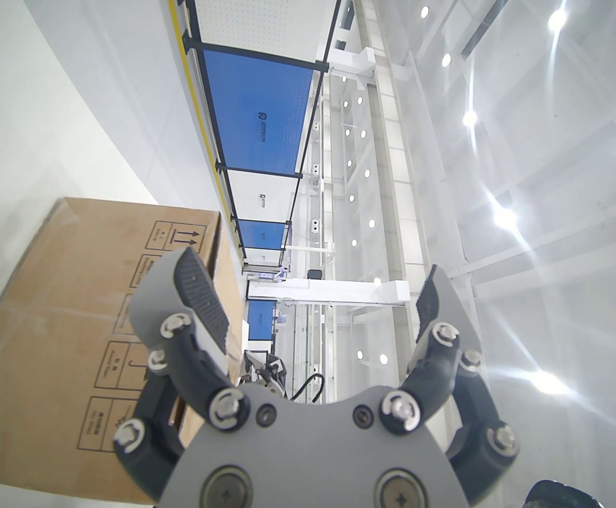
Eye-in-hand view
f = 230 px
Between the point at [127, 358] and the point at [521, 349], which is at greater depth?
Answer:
point at [521, 349]
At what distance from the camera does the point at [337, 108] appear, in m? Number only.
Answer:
8.05
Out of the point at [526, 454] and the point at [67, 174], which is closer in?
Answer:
point at [67, 174]
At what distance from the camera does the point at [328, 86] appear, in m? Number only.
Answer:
8.05
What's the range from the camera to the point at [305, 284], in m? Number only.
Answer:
6.19
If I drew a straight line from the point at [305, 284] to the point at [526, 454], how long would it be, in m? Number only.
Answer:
5.15
